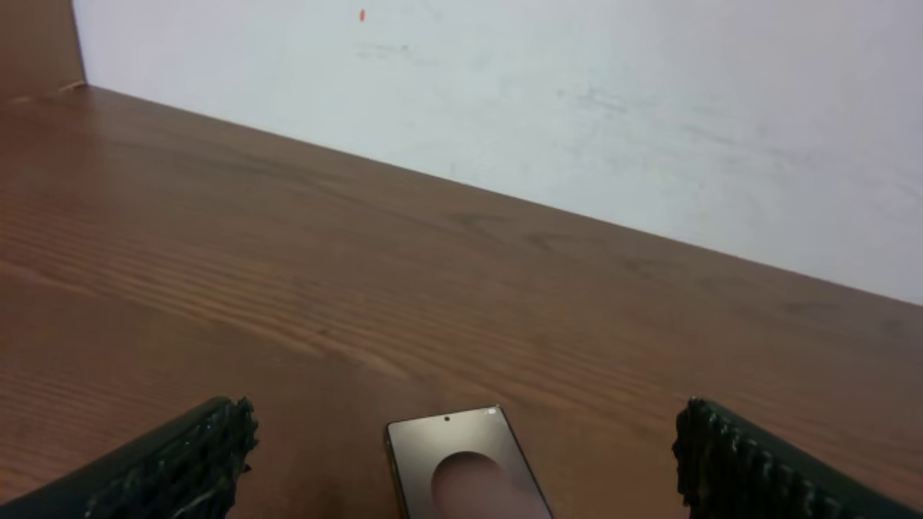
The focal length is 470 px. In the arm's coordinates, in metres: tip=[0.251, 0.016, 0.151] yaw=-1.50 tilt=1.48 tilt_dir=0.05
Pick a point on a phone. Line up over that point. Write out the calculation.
Phone: at (462, 469)
Spot straight below the gripper: below the picture
Offset right in the picture ≈ 0.036 m
Offset up in the picture ≈ 0.099 m
Picture right, in the arm's axes = (cos(yaw), sin(yaw)) = (cos(-1.50), sin(-1.50)) = (0.071, -0.997)
Picture up, in the arm's axes = (-sin(yaw), cos(yaw)) = (0.997, 0.071)
Move = offset right × picture right + offset up × picture up = 0.036 × (0.071, -0.997) + 0.099 × (0.997, 0.071) = (0.101, -0.029) m
New position = tip + move = (0.251, 0.016) + (0.101, -0.029) = (0.352, -0.013) m
Length of the move = √(0.101² + (-0.029)²) = 0.105 m
Lined up already (within 0.02 m)? 0.105 ≥ 0.02, so no
